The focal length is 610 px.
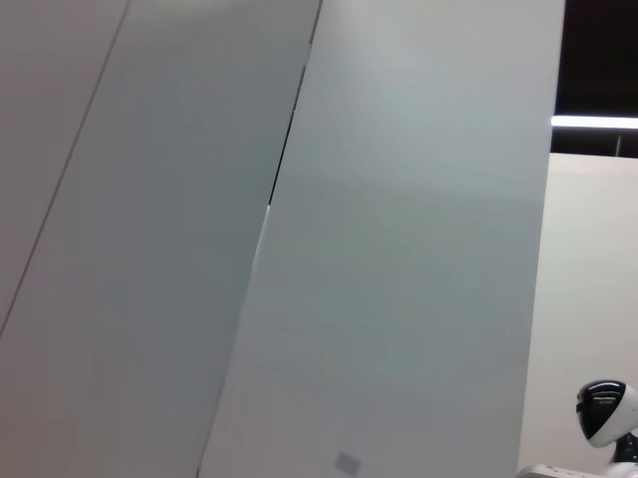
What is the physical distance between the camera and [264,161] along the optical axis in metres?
0.94

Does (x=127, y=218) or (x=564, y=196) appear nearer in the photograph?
(x=127, y=218)

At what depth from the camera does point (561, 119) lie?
3.53 m

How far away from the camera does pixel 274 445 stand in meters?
0.82

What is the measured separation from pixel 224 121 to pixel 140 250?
9.36 inches

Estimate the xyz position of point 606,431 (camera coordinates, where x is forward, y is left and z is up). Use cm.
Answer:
(188.0, -90.2, -58.4)

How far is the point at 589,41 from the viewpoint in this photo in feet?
11.18

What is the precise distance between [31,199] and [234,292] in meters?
0.41

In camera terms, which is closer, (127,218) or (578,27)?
(127,218)

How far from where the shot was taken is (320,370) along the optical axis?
84.6cm

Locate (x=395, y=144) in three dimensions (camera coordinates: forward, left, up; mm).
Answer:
(952, -130, 152)

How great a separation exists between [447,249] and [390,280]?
92mm

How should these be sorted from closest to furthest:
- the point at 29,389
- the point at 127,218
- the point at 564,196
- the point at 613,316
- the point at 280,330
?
the point at 29,389
the point at 127,218
the point at 280,330
the point at 613,316
the point at 564,196

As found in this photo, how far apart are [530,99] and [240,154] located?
1.455ft

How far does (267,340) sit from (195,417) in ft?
0.47

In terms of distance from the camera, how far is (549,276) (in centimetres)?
256.2

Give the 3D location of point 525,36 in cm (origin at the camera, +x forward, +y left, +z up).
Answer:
(97.0, -33.8, 32.5)

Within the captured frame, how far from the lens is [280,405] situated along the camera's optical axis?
0.84 metres

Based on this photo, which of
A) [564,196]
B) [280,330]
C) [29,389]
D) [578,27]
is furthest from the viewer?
[578,27]

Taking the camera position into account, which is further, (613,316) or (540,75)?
(613,316)

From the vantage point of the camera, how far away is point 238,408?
0.85 metres

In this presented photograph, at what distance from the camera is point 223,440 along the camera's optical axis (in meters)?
0.84

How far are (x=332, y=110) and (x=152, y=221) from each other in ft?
1.41
